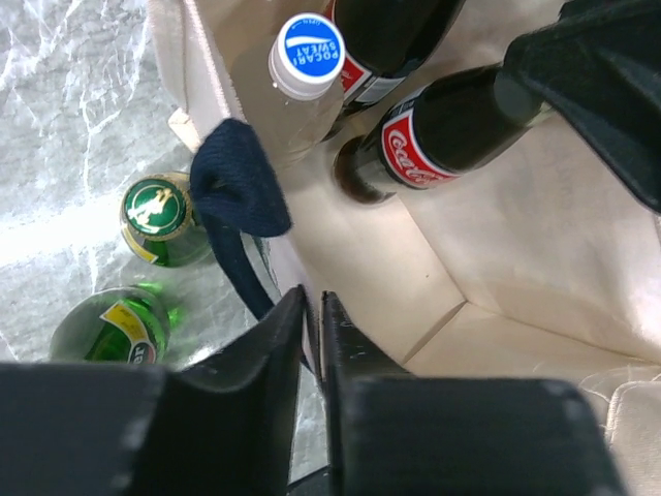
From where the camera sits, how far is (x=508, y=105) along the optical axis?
0.566 feet

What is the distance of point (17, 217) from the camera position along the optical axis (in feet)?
1.030

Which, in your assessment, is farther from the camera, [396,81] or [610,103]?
[396,81]

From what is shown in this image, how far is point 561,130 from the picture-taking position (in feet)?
0.809

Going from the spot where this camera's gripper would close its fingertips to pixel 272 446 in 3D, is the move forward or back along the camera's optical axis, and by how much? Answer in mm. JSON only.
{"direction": "back", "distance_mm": 73}

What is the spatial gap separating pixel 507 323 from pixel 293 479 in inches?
9.94

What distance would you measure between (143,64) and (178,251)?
0.197 metres

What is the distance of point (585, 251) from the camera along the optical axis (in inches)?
10.58

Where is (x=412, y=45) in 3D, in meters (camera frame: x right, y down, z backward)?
(0.042, -0.104, -0.203)

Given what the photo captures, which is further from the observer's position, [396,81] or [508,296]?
[508,296]

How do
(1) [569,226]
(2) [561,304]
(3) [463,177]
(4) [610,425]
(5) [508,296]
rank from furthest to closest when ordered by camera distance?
(5) [508,296] > (3) [463,177] > (2) [561,304] > (1) [569,226] > (4) [610,425]

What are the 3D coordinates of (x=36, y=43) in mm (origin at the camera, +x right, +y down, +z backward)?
(-230, -163, -315)

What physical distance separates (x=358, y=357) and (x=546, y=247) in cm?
26.7

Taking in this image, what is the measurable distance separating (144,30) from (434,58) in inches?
9.61

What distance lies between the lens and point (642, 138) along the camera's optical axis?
0.423 ft

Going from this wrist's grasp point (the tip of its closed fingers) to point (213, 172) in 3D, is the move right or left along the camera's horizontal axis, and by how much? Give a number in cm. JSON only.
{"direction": "left", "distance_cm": 3.4}

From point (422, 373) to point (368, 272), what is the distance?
109mm

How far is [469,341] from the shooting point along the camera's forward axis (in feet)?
1.211

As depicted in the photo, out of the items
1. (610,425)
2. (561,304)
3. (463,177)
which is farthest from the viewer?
(463,177)

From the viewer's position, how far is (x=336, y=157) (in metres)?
0.381

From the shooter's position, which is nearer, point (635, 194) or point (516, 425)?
point (516, 425)

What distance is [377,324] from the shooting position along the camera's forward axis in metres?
0.407

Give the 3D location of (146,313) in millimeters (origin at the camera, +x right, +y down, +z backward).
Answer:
(-122, 42, -268)

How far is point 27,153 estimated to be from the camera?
315 mm

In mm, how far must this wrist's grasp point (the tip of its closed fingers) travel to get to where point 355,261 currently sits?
251

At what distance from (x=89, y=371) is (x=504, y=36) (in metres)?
0.260

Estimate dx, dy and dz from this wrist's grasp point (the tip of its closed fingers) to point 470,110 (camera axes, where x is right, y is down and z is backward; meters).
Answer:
(0.074, -0.085, -0.044)
